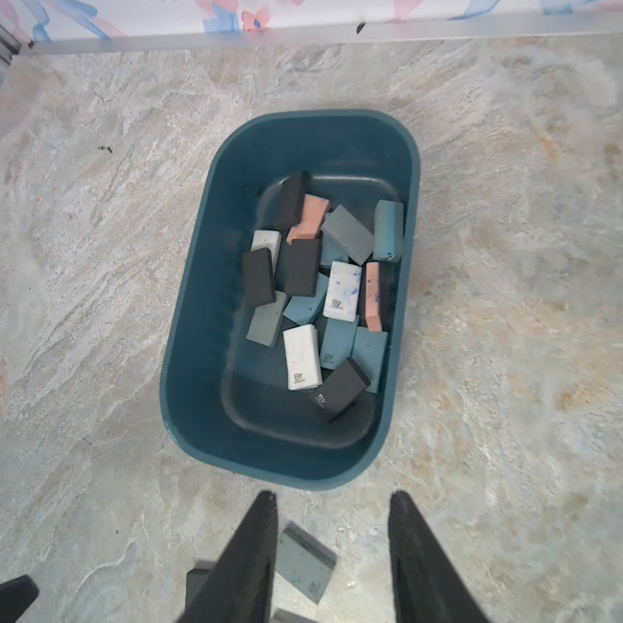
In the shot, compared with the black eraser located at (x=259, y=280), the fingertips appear lower.
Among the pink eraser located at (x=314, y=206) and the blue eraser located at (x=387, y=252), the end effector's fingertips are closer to the blue eraser.
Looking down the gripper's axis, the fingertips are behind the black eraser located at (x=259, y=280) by 0.210 m.
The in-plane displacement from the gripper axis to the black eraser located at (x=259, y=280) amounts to 0.066 m to the left and 0.021 m down.
